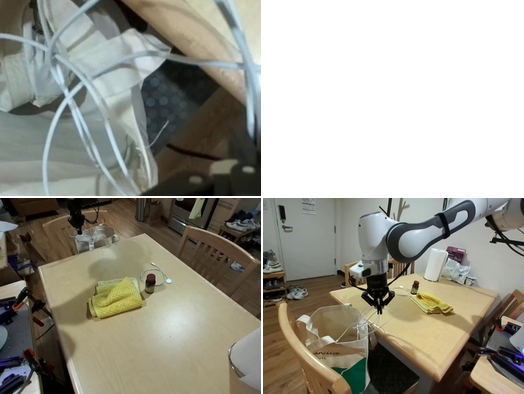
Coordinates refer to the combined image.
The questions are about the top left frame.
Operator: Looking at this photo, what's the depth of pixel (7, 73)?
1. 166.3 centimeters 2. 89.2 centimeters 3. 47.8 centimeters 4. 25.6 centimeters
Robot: 3.
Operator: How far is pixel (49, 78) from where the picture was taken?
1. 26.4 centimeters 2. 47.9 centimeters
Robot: 2.
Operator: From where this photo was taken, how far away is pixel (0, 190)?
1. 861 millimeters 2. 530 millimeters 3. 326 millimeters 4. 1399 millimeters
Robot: 3.
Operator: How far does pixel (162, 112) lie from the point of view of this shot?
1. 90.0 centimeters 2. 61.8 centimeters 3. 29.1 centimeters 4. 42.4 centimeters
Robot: 2.
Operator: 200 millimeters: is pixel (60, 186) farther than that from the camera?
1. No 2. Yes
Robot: 2.
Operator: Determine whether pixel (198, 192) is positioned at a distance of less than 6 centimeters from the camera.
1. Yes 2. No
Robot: 2.
